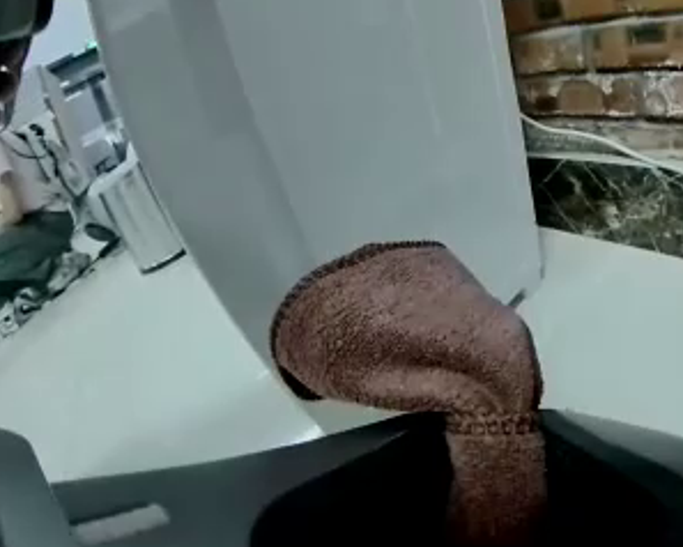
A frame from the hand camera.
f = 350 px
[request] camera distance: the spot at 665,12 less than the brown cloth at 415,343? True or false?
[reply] False.
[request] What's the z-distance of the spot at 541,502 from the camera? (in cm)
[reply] Approx. 8.1 cm.
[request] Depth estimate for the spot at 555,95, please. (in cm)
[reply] Approx. 35.1 cm.
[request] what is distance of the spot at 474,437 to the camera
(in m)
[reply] Approx. 0.088 m.
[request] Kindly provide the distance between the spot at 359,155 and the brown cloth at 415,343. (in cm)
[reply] Approx. 16.2 cm.
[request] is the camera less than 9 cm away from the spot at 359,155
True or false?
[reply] False.
